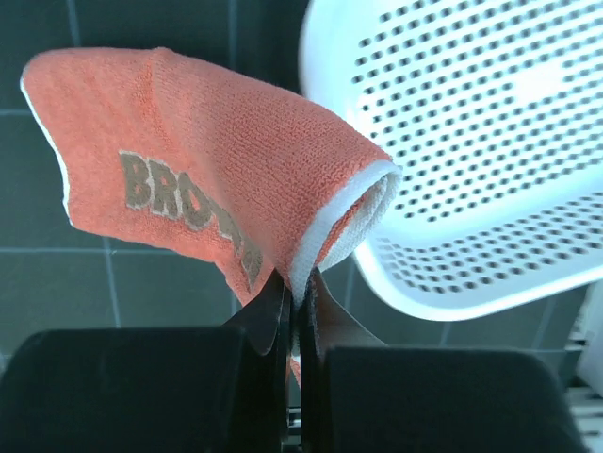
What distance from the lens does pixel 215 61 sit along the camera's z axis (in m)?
0.26

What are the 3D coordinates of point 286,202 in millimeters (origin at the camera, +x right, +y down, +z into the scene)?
(-5, -7, 117)

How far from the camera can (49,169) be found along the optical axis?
0.909 feet

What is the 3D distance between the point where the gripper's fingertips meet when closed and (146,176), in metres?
0.12

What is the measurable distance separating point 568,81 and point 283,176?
10.84 inches

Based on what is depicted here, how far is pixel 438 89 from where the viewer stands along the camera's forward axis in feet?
0.89

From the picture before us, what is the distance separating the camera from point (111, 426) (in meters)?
0.03

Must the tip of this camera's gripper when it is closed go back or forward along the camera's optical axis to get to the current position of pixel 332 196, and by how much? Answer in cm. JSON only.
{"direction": "back", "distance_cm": 3.8}

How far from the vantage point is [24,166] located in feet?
0.90

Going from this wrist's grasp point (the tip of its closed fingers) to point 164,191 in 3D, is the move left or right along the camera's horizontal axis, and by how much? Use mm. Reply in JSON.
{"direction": "left", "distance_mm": 76}

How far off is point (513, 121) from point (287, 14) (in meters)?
0.19

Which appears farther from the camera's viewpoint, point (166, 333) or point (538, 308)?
point (538, 308)

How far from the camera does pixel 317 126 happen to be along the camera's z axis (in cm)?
12.4

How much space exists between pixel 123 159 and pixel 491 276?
255mm

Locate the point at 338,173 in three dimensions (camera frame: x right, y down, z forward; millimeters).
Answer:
(11, -16, 113)

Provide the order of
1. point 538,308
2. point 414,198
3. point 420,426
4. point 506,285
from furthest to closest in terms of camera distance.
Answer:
point 538,308
point 414,198
point 506,285
point 420,426

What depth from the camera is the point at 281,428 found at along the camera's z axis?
71 millimetres

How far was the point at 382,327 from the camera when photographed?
1.186 feet

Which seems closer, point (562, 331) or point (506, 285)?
point (506, 285)

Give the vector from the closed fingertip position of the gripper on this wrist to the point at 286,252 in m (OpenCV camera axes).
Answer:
(-0.002, -0.010, -0.033)

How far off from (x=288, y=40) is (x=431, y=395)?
26.9cm

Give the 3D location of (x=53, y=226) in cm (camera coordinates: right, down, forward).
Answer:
(-20.1, 0.1, 29.4)

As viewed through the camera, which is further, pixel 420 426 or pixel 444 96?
pixel 444 96

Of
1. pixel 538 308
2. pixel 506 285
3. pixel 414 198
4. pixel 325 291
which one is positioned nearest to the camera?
pixel 325 291

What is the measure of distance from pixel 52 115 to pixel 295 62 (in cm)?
15.9

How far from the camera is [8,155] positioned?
0.27 meters

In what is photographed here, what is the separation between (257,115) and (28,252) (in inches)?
10.88
